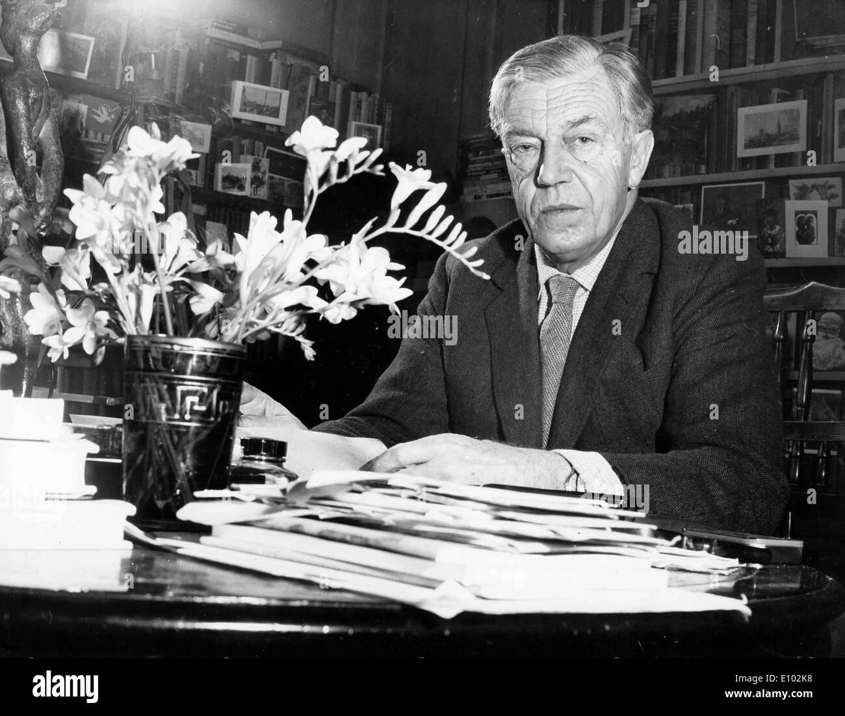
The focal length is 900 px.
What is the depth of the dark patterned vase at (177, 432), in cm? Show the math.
Edge pixels: (186, 337), (170, 529)
Real size ≈ 15.0 cm
Apparent size = √((186 - 170)² + (529 - 337)²) = 193 px
Depth = focal length × real size / apparent size = 900 × 15.0 / 193 = 69.9 cm
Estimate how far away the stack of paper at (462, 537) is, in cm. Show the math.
Edge pixels: (178, 511), (724, 573)
Real size ≈ 33.1 cm
Apparent size = √((724 - 178)² + (573 - 511)²) = 550 px
Depth = focal length × real size / apparent size = 900 × 33.1 / 550 = 54.2 cm
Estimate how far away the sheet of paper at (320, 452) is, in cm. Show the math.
Edge pixels: (236, 429), (385, 450)
Real size ≈ 18.3 cm
Apparent size = √((385 - 236)² + (450 - 429)²) = 150 px
Depth = focal length × real size / apparent size = 900 × 18.3 / 150 = 109.8 cm
